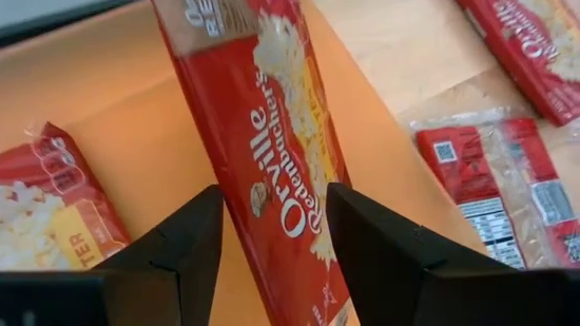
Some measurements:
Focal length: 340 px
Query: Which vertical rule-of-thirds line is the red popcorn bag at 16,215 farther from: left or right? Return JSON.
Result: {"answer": "right"}
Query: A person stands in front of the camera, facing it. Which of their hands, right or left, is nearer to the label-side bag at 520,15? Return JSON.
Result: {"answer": "left"}
